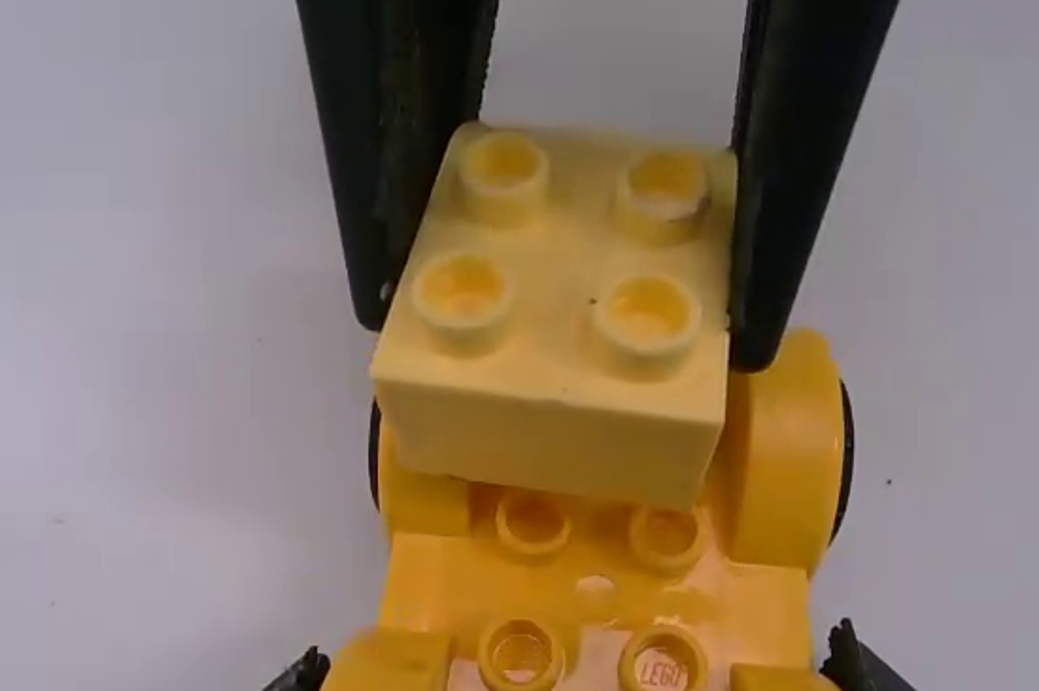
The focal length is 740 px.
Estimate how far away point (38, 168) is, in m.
0.153
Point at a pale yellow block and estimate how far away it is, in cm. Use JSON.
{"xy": [552, 353], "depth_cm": 6.9}
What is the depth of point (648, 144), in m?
0.080
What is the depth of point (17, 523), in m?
0.115
